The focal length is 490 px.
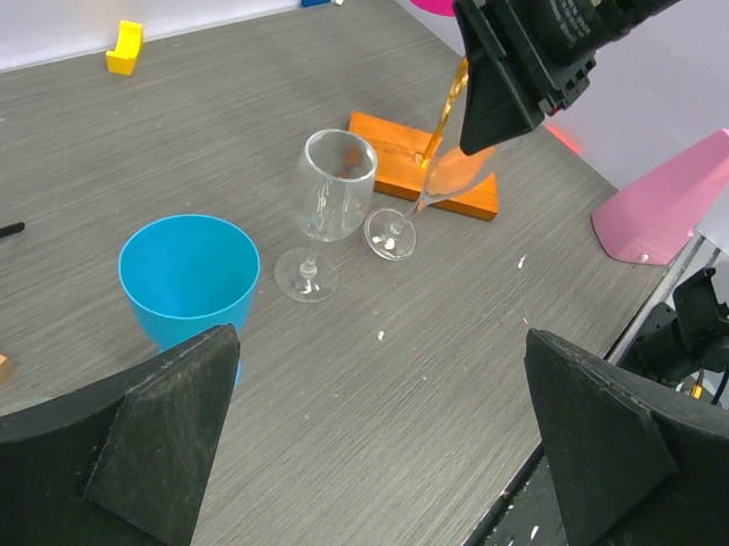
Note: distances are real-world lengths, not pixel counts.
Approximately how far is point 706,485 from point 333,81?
2.454 feet

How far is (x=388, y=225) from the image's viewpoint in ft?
1.983

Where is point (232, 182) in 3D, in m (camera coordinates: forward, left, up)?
(0.578, 0.152, 0.105)

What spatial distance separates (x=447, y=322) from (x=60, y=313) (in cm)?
37.7

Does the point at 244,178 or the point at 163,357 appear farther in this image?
the point at 244,178

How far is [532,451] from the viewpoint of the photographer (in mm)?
491

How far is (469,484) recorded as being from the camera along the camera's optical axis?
45.6 cm

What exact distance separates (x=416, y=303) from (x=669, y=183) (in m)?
0.370

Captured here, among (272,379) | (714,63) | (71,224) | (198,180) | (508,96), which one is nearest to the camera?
(508,96)

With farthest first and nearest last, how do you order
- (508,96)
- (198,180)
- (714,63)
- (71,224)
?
1. (714,63)
2. (198,180)
3. (71,224)
4. (508,96)

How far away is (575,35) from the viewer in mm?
290

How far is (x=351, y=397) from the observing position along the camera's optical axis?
18.62 inches

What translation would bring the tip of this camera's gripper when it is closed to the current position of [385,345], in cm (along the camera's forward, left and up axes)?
(36.5, -1.8, -5.7)

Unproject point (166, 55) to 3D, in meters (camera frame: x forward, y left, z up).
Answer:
(0.671, 0.265, 0.293)

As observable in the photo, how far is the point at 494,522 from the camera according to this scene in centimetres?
44.4

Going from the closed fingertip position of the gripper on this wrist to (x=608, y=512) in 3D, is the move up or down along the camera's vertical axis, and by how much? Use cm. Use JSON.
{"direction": "down", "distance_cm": 2.7}

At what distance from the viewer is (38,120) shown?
556 millimetres

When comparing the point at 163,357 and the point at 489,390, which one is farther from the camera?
the point at 489,390

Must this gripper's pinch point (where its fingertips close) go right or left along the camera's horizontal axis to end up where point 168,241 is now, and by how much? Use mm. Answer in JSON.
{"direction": "left", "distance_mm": 140}

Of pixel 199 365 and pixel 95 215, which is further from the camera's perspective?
pixel 95 215

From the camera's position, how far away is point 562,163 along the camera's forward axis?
78.1 centimetres

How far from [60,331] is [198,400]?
1.279 feet

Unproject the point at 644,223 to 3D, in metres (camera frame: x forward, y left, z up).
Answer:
(0.639, -0.375, 0.066)

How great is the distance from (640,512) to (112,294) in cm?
48.0

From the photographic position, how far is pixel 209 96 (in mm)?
649

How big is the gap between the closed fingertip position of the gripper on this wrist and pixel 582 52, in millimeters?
253

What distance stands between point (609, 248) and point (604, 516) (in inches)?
26.37
